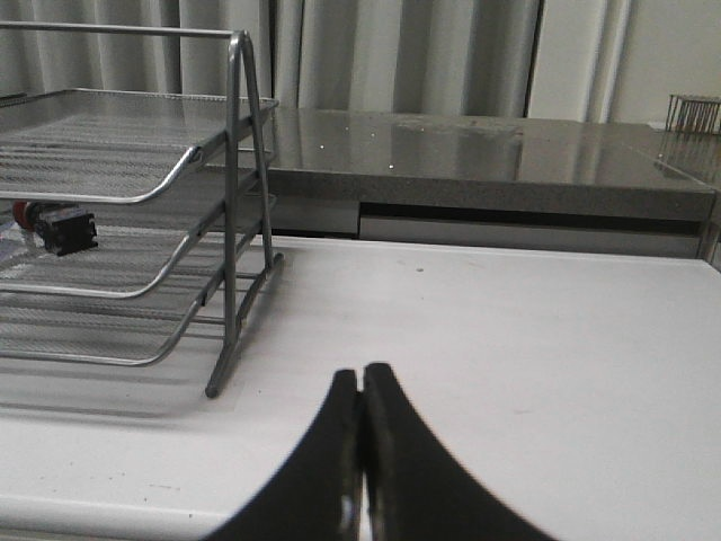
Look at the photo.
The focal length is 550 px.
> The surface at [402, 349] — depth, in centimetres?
50.9 centimetres
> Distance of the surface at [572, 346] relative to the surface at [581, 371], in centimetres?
4.1 centimetres
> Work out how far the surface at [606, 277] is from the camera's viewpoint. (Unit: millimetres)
674 millimetres
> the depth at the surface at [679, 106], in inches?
45.0 inches
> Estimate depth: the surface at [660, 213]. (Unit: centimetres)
70.8 centimetres
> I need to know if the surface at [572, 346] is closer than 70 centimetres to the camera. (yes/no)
Yes
